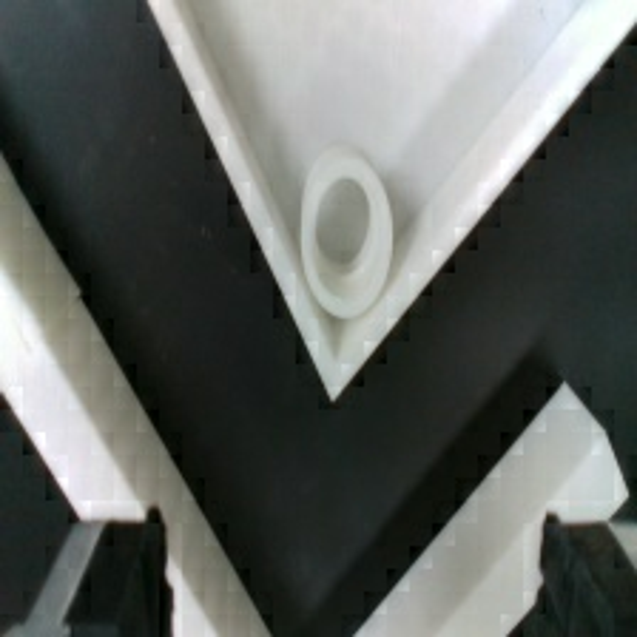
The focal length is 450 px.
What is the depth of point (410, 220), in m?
0.183
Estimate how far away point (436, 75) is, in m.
0.174
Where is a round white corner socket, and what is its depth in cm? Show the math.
Position in the image: (345, 291)
Endpoints: (302, 231), (391, 231)
Size in the image = 391 − 302 = 89 px
Physical size ≈ 3.1 cm
Depth = focal length × physical size ÷ size in the image = 450 × 3.1 ÷ 89 = 15.7 cm
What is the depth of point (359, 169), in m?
0.153
